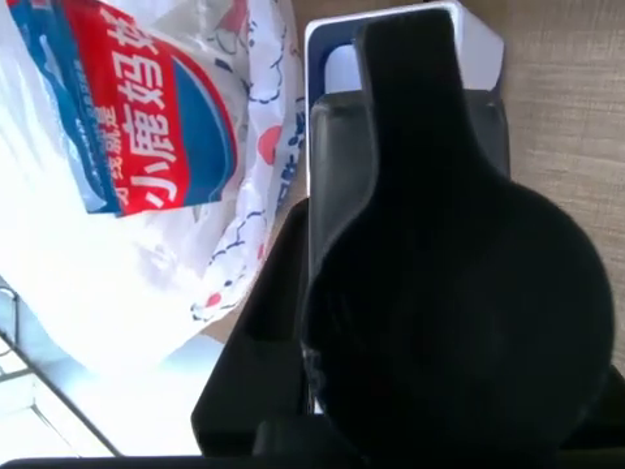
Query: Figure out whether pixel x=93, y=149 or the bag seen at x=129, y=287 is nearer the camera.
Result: Pixel x=93, y=149.
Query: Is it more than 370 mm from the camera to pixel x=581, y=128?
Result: No.
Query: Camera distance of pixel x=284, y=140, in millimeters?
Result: 279 mm.
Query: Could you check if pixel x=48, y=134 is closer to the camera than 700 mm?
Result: Yes.
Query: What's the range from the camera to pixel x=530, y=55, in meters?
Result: 0.199 m.
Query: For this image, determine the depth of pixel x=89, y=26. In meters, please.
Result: 0.258 m.
